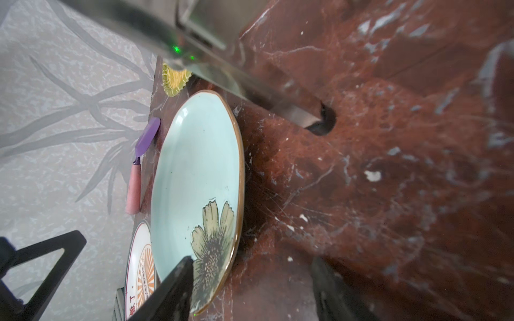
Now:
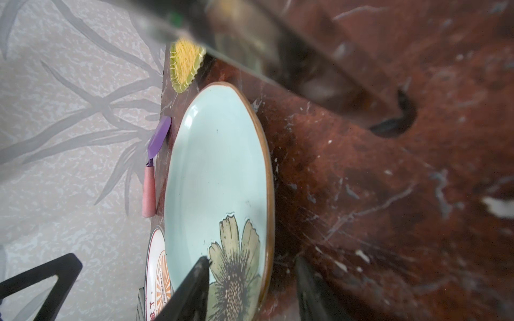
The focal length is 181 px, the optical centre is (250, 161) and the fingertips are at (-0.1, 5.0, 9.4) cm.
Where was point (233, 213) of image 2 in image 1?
[214, 198]
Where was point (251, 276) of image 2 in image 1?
[226, 244]
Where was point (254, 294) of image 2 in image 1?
[227, 257]
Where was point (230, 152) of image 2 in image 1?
[214, 148]
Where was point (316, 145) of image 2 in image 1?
[278, 141]
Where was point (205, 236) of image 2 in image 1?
[189, 222]
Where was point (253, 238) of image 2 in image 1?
[229, 215]
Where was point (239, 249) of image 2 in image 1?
[218, 227]
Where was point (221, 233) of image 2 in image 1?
[203, 217]
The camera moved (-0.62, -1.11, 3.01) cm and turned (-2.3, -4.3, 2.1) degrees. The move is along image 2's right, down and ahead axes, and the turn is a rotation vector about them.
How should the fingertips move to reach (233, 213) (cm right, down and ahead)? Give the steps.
Match in image 1: (214, 198)
Lens distortion: small
With the camera's turn undone = (214, 198) rotated by (2.3, 4.3, -2.1) degrees = (229, 191)
Shift in y = 191 - 213 = -22 px
Pixels from centre = 191 - 161 = 30 px
Depth = (focal length * move down - pixels from centre * move ahead) / shift = (181 * (-1.11) - 30 * 3.01) / (-22) = (-200.91 - 90.3) / (-22) = -291.21 / (-22) = 13.2 cm
Right of the camera ~ -1.2 cm
Down from the camera ~ 3.5 cm
From the fingertips = (right, down, depth) - fingertips = (-1.2, 3.5, 13.2) - (-0.1, 5.0, 9.4) = (-1.1, -1.5, 3.8) cm
Is that point where the fingertips would close? no
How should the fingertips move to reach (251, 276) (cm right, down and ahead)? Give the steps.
Match in image 1: (226, 244)
Lens distortion: small
With the camera's turn undone = (226, 244) rotated by (2.3, 4.3, -2.1) degrees = (243, 235)
Shift in y = 235 - 276 = -41 px
Pixels from centre = 235 - 161 = 74 px
Depth = (focal length * move down - pixels from centre * move ahead) / shift = (181 * (-1.11) - 74 * 3.01) / (-41) = (-200.91 - 222.74) / (-41) = -423.65 / (-41) = 10.3 cm
Right of the camera ~ 0.1 cm
Down from the camera ~ 6.1 cm
From the fingertips = (right, down, depth) - fingertips = (0.1, 6.1, 10.3) - (-0.1, 5.0, 9.4) = (0.2, 1.1, 0.9) cm
Is that point where the fingertips would close? maybe
